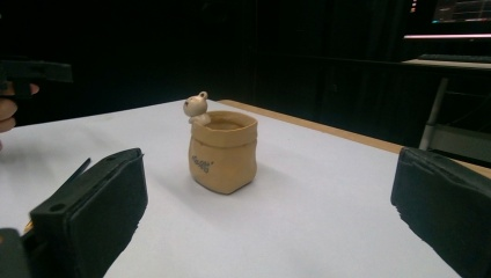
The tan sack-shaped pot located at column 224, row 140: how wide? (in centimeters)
The breadth of the tan sack-shaped pot located at column 224, row 140 is about 7.7 centimeters.
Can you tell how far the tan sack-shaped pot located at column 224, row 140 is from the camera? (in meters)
In camera coordinates, the tan sack-shaped pot located at column 224, row 140 has a depth of 0.261 meters.
